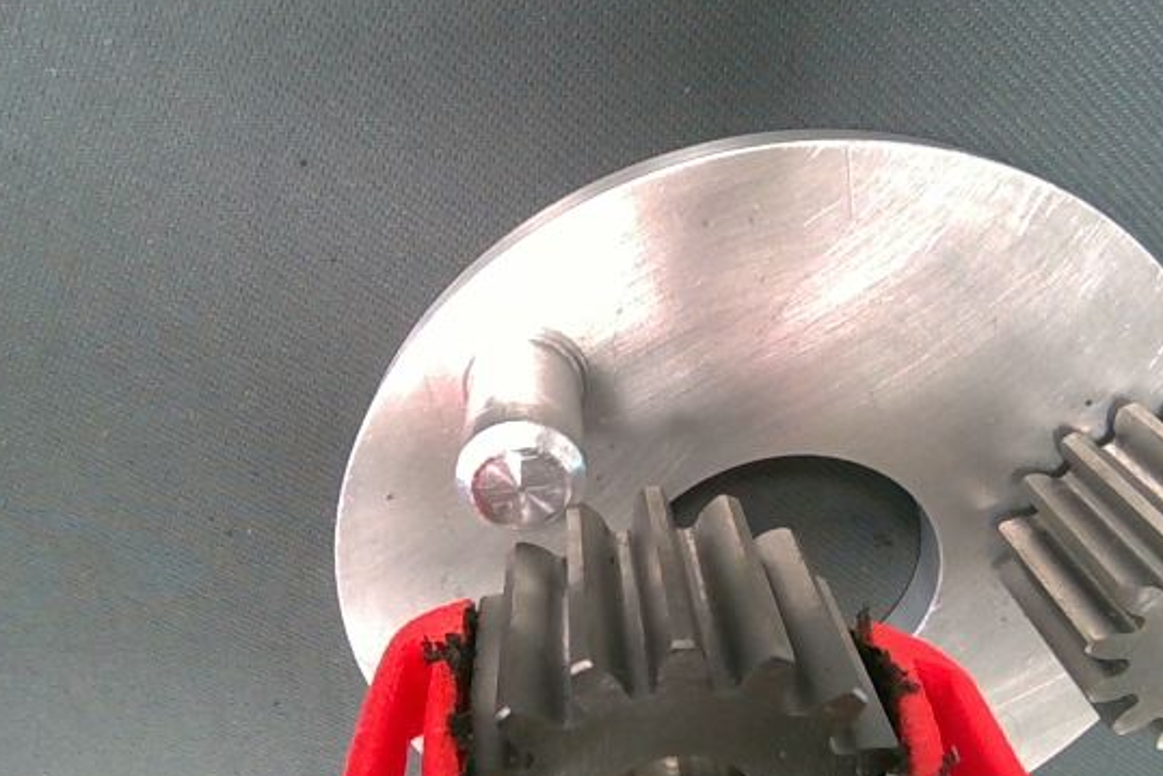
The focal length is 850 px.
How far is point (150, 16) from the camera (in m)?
0.100
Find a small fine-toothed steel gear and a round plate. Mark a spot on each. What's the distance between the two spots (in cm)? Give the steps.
Small fine-toothed steel gear: pixel (1135, 543), depth ≈ 10.6 cm
Round plate: pixel (900, 308), depth ≈ 11.0 cm
Difference in the image plane ≈ 4.2 cm
Depth difference = 11.0 − 10.6 = 0.4 cm
Straight-line distance = √(difference in the image plane² + depth difference²) = √(4.2² + 0.4²) = 4.2 cm
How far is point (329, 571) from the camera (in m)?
0.141
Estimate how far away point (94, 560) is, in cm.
13.9
